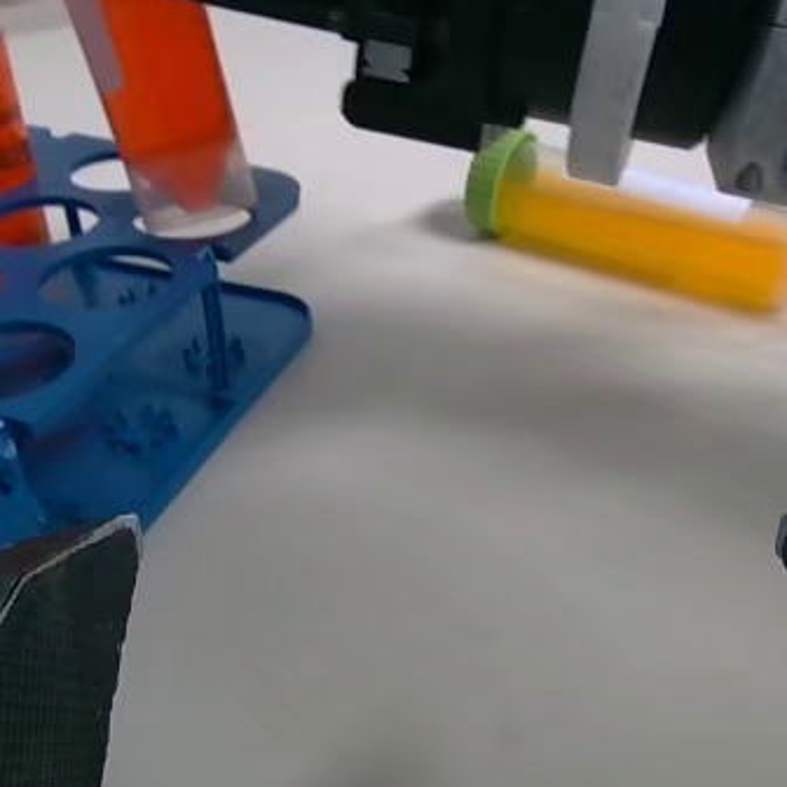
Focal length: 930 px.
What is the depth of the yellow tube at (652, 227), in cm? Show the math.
Real size ≈ 2.8 cm
Edges: (636, 281), (664, 189)
Size in the image = √((664 − 636)² + (281 − 189)²) = 96 px
Distance from the camera = focal length × real size / size in the image = 930 × 2.8 / 96 = 27.1 cm
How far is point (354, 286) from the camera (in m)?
0.27
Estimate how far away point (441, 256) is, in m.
0.29
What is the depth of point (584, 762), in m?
0.15
